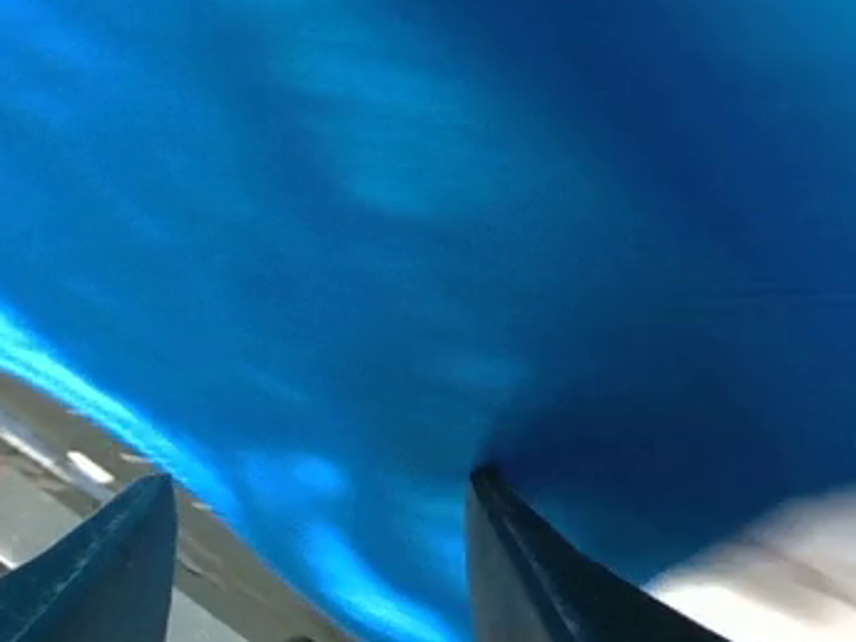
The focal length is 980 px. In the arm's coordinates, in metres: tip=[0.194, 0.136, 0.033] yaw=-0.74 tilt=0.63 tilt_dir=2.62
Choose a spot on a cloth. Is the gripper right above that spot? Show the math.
Cloth: at (653, 140)
Where the gripper would land: (379, 420)
Error right in the picture ≈ 0.027 m
Error up in the picture ≈ 0.075 m
Picture right, in the arm's axes = (cos(yaw), sin(yaw)) = (cos(-0.74), sin(-0.74)) = (0.738, -0.674)
Picture up, in the arm's axes = (-sin(yaw), cos(yaw)) = (0.674, 0.738)
Move = error right × picture right + error up × picture up = 0.027 × (0.738, -0.674) + 0.075 × (0.674, 0.738) = (0.070, 0.037) m
Target = tip + move = (0.194, 0.136) + (0.070, 0.037) = (0.264, 0.173) m
Length of the move = √(0.070² + 0.037²) = 0.079 m
Lined up (within 0.02 m)? 0.079 ≥ 0.02, so no
